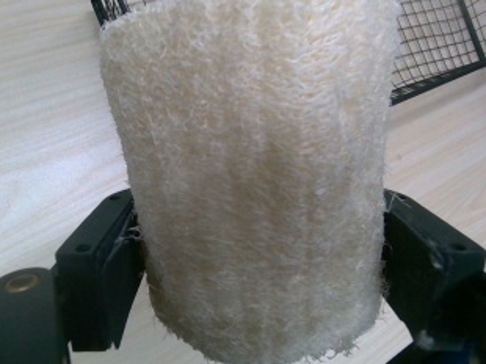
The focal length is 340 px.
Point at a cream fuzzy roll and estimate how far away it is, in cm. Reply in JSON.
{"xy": [246, 80], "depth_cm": 4.6}
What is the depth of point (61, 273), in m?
0.066
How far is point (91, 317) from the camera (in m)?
0.068
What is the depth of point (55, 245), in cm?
21.9
